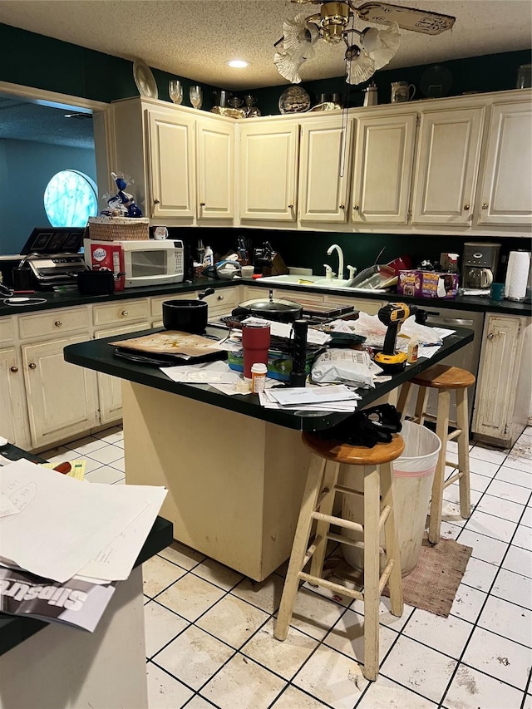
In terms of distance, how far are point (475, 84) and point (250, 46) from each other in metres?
1.58

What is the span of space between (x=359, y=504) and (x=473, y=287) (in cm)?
218

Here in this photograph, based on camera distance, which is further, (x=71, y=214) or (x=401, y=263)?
(x=71, y=214)

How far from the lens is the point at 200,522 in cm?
206

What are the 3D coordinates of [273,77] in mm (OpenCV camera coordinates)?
(65, -2265, 4172)

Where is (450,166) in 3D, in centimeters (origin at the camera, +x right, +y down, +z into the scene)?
(124, -127, 345)

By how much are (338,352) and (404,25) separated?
1349mm

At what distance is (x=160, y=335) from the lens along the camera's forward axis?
2.01 metres

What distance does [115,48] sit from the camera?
3.50 meters

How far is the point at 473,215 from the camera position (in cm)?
343

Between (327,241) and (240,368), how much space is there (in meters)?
3.03

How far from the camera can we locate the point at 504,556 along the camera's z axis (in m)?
2.24

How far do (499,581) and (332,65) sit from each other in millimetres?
3537

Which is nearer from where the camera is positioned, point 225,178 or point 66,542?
point 66,542

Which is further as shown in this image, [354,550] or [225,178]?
[225,178]

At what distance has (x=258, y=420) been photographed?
70.9 inches

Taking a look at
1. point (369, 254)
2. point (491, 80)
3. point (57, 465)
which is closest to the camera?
point (57, 465)

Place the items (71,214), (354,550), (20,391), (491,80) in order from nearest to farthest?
1. (354,550)
2. (20,391)
3. (491,80)
4. (71,214)

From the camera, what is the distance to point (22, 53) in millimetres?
3195

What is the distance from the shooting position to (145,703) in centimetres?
100

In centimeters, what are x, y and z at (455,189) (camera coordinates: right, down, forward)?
(129, -111, 345)

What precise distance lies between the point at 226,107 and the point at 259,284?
1.62 meters

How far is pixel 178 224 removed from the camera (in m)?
4.02
